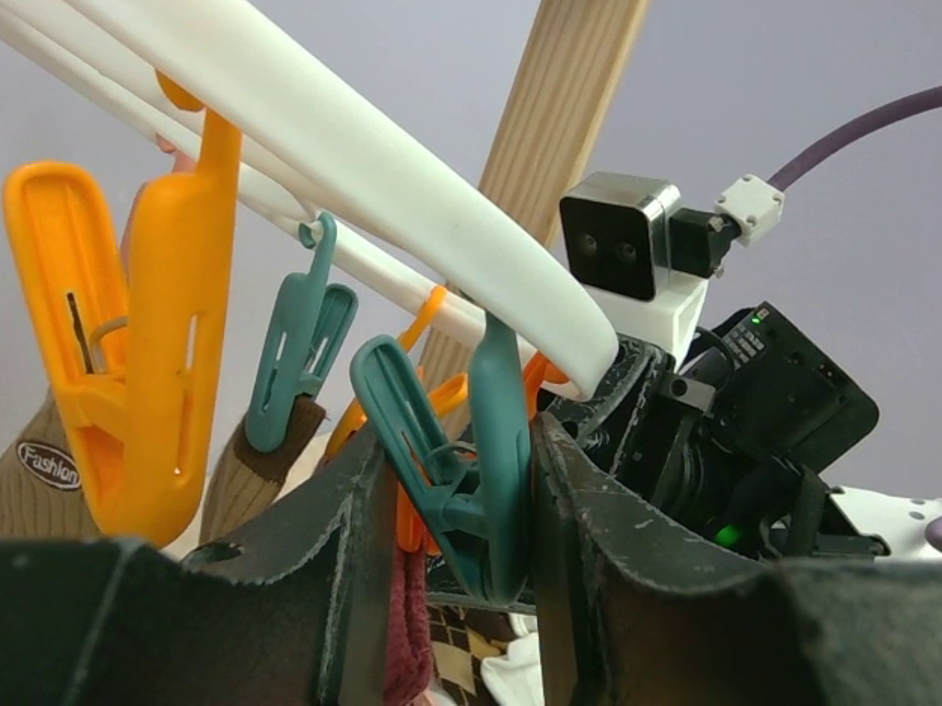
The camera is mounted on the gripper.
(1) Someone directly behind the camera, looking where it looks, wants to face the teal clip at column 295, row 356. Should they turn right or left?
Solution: left
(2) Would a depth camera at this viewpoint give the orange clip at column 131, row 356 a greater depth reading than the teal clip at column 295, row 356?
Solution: no
